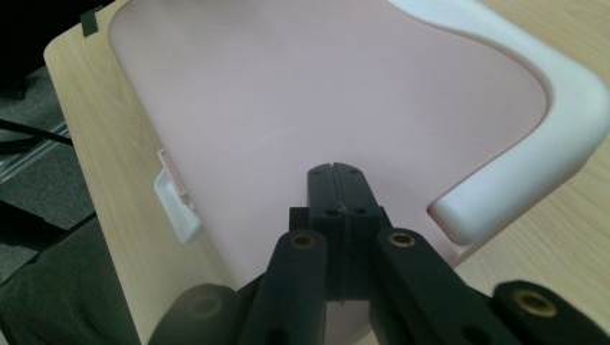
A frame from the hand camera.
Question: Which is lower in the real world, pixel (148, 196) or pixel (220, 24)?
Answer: pixel (148, 196)

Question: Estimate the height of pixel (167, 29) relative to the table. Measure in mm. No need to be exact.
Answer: 154 millimetres

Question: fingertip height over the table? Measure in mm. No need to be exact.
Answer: 157 millimetres

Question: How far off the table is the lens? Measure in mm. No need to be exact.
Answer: 264 millimetres

